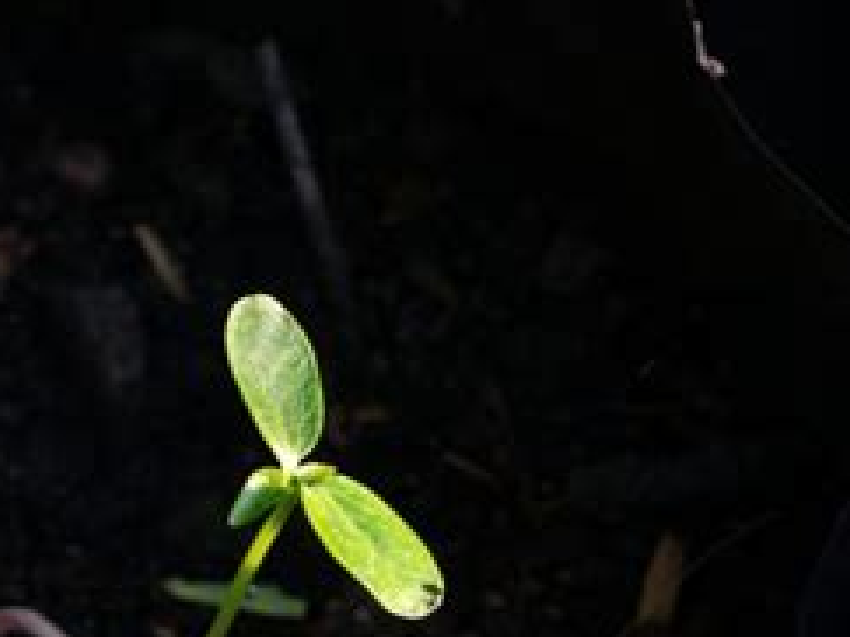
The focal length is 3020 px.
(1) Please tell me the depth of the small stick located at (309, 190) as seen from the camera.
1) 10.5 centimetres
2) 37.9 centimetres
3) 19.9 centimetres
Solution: 2) 37.9 centimetres
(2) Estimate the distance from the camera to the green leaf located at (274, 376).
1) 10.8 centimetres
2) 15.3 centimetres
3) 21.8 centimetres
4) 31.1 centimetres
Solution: 4) 31.1 centimetres
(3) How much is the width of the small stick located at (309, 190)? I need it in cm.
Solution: 0.3 centimetres
